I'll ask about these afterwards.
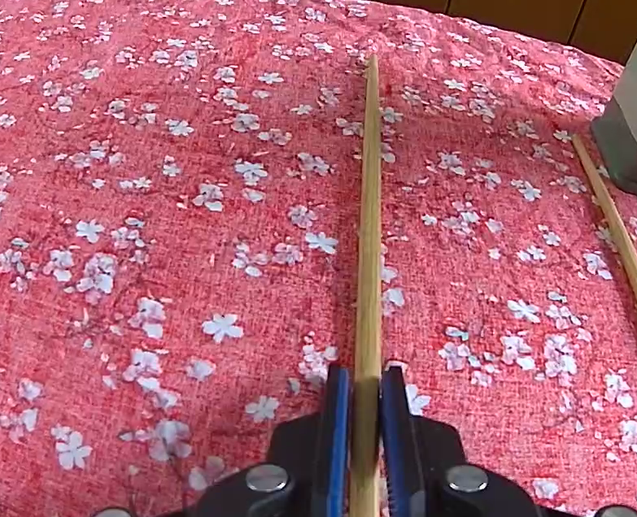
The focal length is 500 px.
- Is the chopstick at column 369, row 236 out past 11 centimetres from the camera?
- yep
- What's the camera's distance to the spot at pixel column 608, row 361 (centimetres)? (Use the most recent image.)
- about 14.2 centimetres
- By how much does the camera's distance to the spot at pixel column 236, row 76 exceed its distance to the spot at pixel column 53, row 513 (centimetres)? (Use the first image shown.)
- about 12.1 centimetres
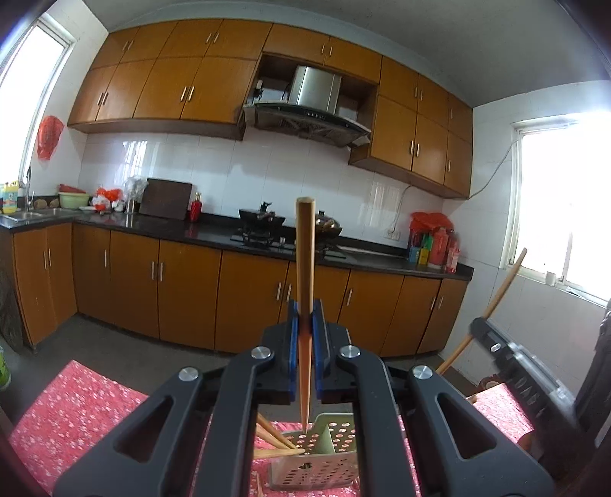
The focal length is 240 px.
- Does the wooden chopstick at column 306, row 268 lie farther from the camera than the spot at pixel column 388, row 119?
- nope
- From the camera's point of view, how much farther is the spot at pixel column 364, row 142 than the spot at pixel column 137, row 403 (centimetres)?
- about 126.1 centimetres
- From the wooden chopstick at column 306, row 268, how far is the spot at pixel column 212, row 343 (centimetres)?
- about 148.0 centimetres
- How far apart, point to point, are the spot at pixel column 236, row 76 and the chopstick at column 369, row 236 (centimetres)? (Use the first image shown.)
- about 11.2 centimetres
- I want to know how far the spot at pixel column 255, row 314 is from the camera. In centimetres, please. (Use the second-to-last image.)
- about 14.3 centimetres
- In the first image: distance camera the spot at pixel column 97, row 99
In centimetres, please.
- about 20.3 centimetres
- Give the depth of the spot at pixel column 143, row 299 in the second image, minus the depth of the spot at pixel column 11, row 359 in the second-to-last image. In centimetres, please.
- 105.5 centimetres
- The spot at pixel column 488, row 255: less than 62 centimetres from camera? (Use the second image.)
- nope
